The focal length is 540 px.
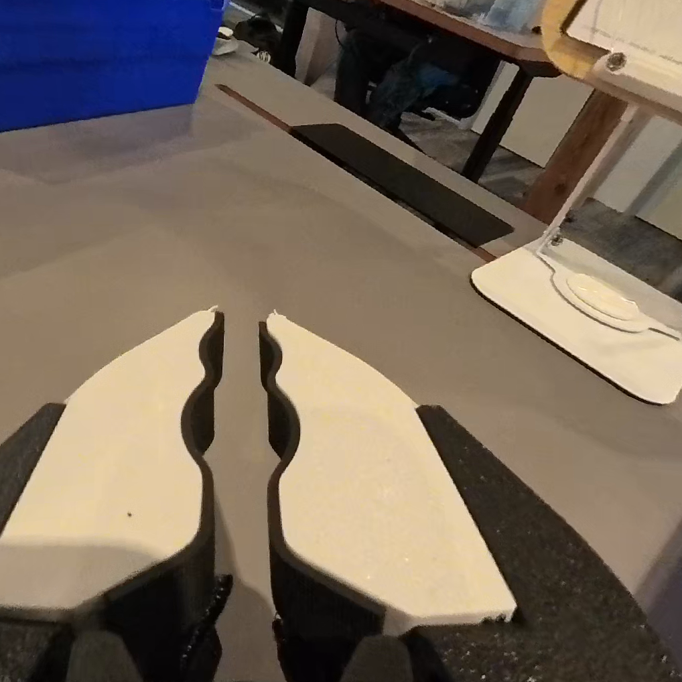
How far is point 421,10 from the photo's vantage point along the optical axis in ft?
5.68

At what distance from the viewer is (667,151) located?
3491mm

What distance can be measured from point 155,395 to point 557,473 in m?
0.28

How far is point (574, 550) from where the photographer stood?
0.247 feet

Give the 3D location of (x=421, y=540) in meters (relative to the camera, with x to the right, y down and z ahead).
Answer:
(0.009, 0.026, 0.073)

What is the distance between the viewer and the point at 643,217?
3730 millimetres

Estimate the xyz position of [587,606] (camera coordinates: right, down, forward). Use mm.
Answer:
(27, 31, 68)

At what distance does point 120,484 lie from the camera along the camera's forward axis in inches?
2.87

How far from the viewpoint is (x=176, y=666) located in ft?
0.55

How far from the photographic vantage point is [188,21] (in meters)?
0.48

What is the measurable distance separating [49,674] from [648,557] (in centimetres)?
31.7

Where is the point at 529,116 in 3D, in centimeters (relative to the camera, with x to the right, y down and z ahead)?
(114.0, -144.3, 388.9)

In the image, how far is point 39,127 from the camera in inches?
16.20

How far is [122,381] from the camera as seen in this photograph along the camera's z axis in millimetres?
94
